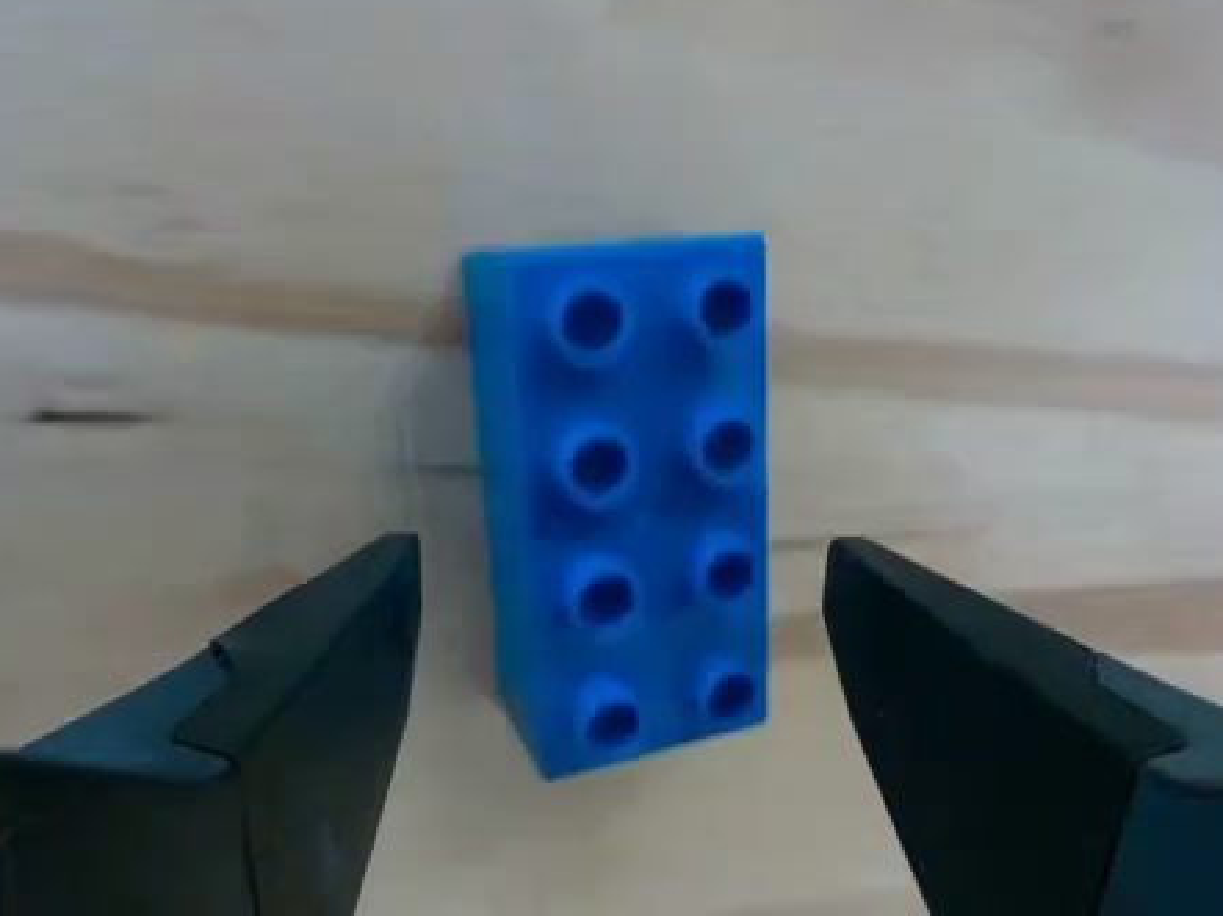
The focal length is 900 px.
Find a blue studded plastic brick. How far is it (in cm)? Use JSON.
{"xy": [621, 322], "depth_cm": 9.8}
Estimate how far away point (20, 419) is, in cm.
10.1
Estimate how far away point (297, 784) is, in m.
0.068
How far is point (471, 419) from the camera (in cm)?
11.8
